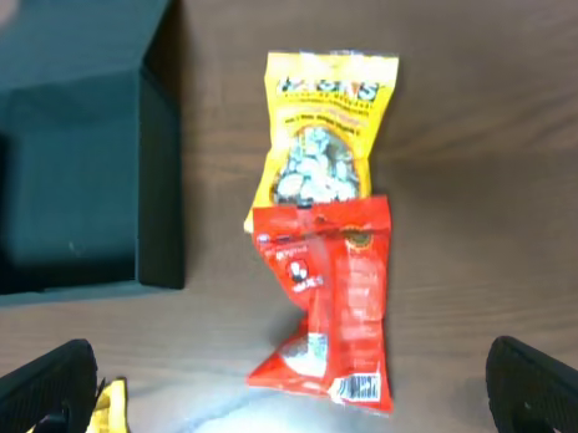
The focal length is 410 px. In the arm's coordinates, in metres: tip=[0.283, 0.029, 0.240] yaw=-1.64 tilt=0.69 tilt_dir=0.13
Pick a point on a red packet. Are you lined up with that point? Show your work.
Red packet: pixel (333, 305)
Spot straight below the gripper: (330, 339)
Error right in the picture ≈ 0.002 m
Error up in the picture ≈ 0.024 m
Picture right, in the arm's axes = (cos(yaw), sin(yaw)) = (cos(-1.64), sin(-1.64)) = (-0.069, -0.998)
Picture up, in the arm's axes = (-sin(yaw), cos(yaw)) = (0.998, -0.069)
Move = error right · picture right + error up · picture up = 0.002 · (-0.069, -0.998) + 0.024 · (0.998, -0.069) = (0.024, -0.004) m
Goal = tip + move = (0.283, 0.029) + (0.024, -0.004) = (0.307, 0.025) m
Length of the move = √(0.024² + (-0.004)²) = 0.024 m
Lined up (within 0.02 m)? 0.024 ≥ 0.02, so no
